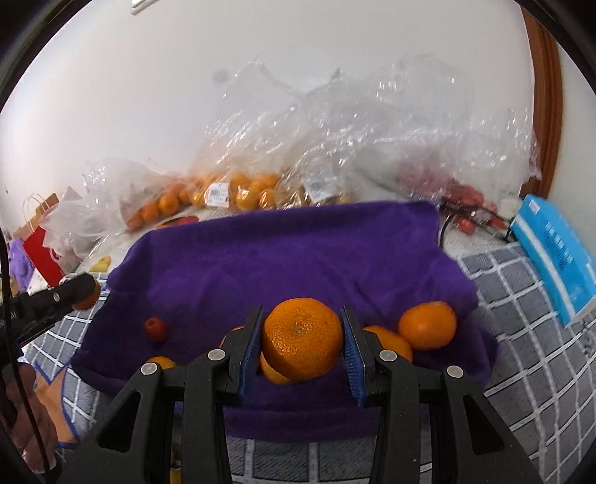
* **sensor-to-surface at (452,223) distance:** 0.247 meters.
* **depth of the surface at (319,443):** 0.108 meters.
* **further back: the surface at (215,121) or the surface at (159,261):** The surface at (215,121).
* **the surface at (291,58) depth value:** 0.268 meters.
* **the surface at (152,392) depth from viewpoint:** 0.051 meters.
